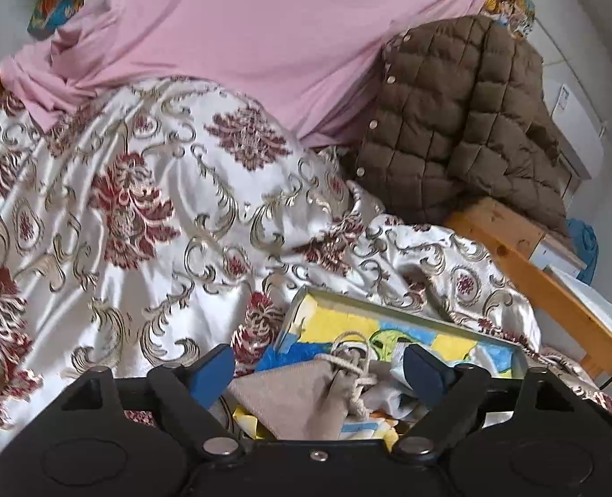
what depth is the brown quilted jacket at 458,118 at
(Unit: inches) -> 29.1in.
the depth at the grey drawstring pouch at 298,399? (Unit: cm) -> 28.3cm.
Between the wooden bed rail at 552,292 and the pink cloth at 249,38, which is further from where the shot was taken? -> The pink cloth.
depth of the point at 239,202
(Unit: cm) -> 52.7cm.
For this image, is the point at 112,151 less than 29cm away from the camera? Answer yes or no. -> No.
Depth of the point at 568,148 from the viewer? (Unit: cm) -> 134.4cm.
